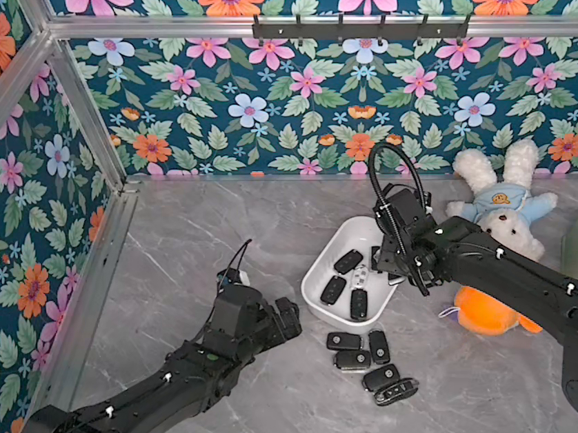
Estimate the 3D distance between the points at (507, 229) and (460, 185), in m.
0.221
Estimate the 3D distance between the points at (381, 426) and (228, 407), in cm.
26.7
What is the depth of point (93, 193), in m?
1.180
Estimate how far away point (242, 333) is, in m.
0.712
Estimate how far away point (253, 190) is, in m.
1.205
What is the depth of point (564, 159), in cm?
123.0
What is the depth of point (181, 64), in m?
1.027
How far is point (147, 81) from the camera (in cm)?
105.3
